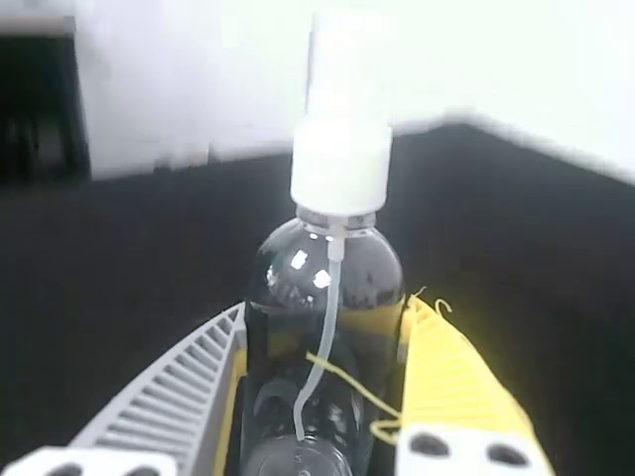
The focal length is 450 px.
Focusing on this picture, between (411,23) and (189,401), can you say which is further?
(411,23)

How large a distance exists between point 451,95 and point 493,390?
785mm

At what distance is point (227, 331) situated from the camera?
0.389 ft

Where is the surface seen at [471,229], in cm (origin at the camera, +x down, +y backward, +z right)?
(-0.2, -40.5, 14.8)

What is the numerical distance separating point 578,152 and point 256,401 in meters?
0.697

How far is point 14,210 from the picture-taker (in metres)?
0.346

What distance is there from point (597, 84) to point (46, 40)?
161.2 centimetres

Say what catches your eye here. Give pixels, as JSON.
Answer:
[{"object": "white wall", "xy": [180, 80]}]

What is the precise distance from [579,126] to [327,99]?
0.688 metres

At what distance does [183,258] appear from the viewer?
31.9 centimetres

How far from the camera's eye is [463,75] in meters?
0.767

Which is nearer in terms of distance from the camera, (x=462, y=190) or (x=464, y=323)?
(x=464, y=323)

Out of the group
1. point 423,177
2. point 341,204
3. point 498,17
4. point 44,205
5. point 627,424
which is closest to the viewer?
point 341,204

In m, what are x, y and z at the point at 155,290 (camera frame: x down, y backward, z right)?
(0.037, -0.286, -0.096)

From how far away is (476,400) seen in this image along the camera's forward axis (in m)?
0.086

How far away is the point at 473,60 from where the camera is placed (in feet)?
2.453

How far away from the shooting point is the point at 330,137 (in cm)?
10.3

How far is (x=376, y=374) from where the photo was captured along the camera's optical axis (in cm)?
12.0
